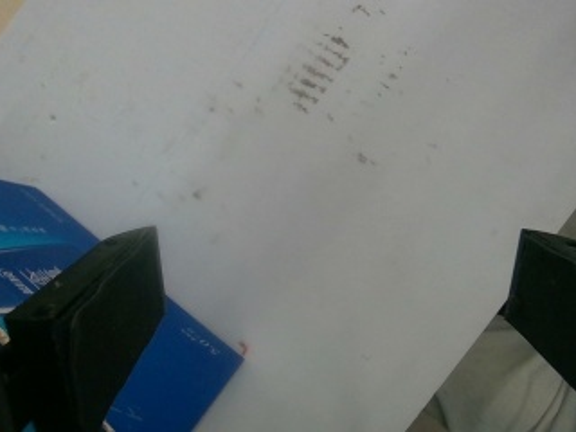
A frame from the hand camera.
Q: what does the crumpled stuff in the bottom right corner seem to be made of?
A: Fabric, by the look of it
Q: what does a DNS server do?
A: Translates domain names into IP addresses
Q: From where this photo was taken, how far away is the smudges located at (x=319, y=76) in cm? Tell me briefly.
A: Maybe 33.2 centimetres.
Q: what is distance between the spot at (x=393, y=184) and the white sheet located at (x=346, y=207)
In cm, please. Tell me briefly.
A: Straight line: 4.3 centimetres.
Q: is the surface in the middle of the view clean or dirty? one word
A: Dirty
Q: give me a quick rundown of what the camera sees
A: The view looks down on a pale, flat surface with dark scuffs and specks near the top. A blue printed item that looks like a box sits at the lower left, partly hidden by a black gripper finger. Another black finger is at the right edge, with some crumpled greyish fabric below it.
